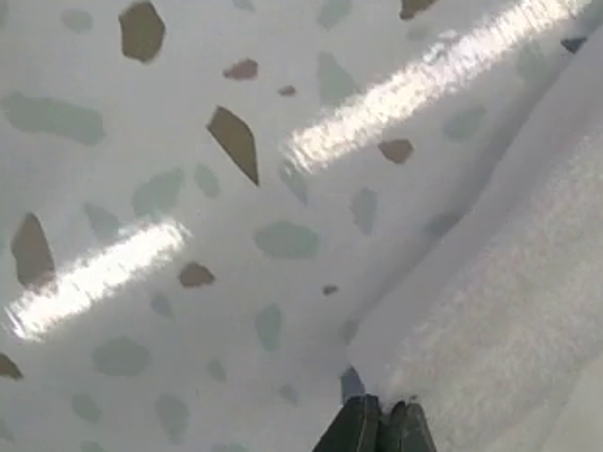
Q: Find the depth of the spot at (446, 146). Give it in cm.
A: Estimated at 25.6 centimetres.
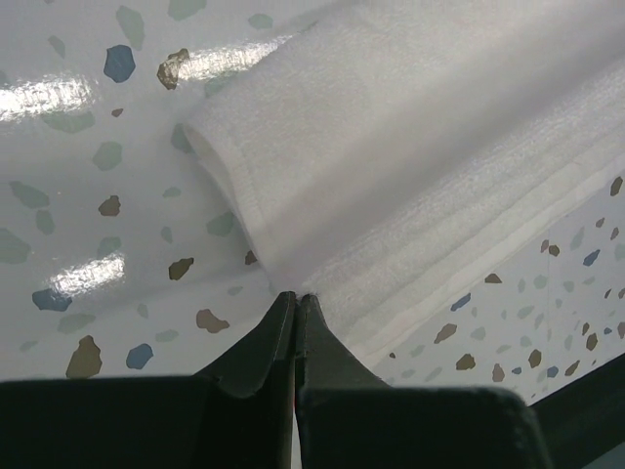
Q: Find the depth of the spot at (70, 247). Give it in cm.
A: Estimated at 17.7 centimetres.
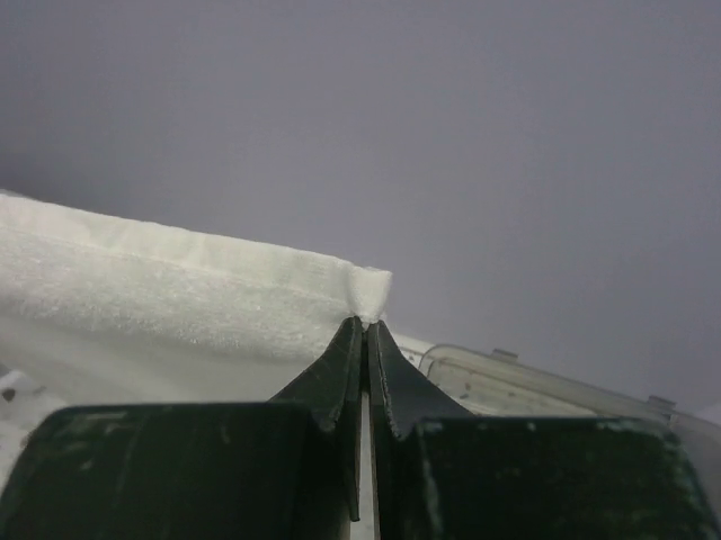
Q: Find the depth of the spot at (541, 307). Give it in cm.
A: Estimated at 57.1 centimetres.
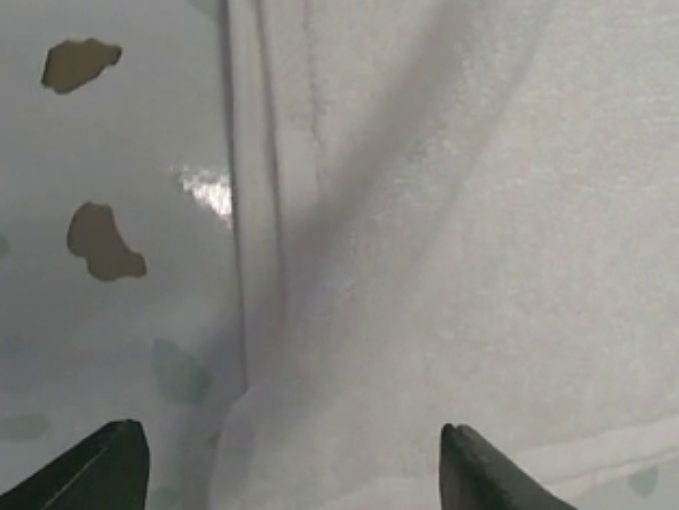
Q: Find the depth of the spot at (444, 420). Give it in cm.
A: Estimated at 22.9 centimetres.
